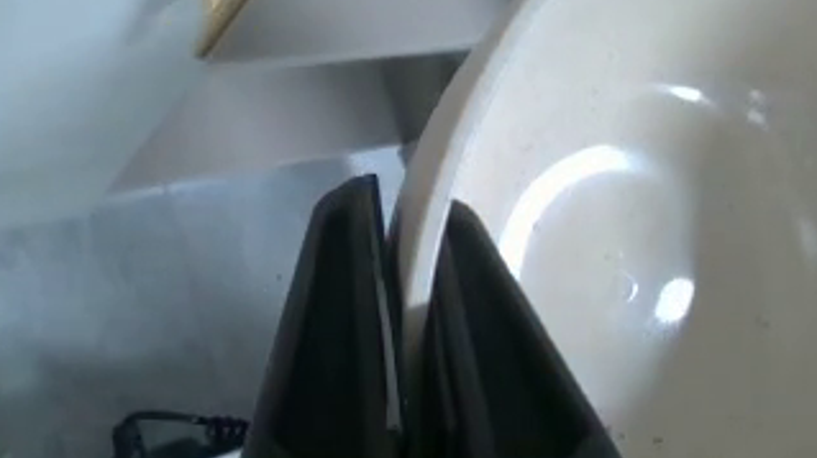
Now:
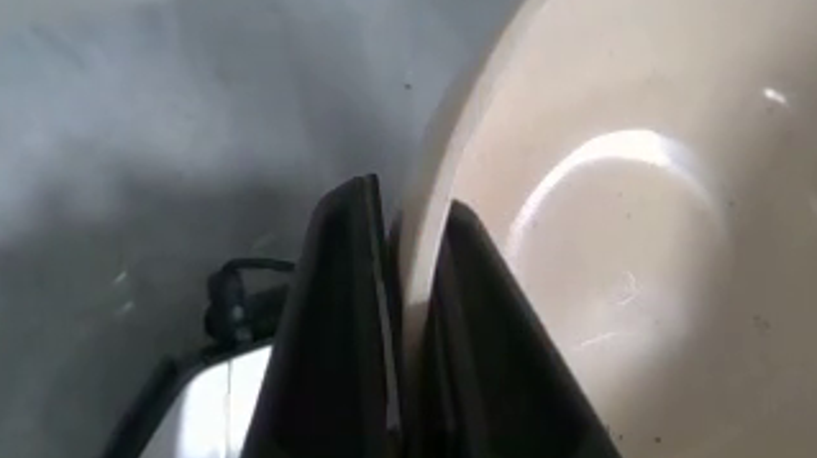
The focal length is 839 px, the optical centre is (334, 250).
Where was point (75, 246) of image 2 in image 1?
[0, 418]
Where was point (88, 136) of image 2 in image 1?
[14, 325]
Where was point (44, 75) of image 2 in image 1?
out of view
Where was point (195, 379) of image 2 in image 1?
out of view
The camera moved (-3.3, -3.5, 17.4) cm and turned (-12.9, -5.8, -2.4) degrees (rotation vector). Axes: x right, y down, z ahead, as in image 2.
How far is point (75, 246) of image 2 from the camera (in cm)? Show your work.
Match in image 1: (0, 418)
Lens distortion: small
With the camera's turn undone = (0, 418) rotated by (12.9, 5.8, 2.4) degrees = (97, 213)
Shift in y = 213 - 246 = -33 px
Pixels from centre = 213 - 250 = -37 px
Depth = (focal length × move down - pixels from centre × move ahead) / shift = (839 × (-3.5) - (-37) × 17.4) / (-33) = (-2936.5 - (-643.8)) / (-33) = -2292.7 / (-33) = 69.5 cm
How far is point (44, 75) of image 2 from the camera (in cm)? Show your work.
Match in image 1: out of view, so can't triangulate
Depth ≈ 68.5 cm
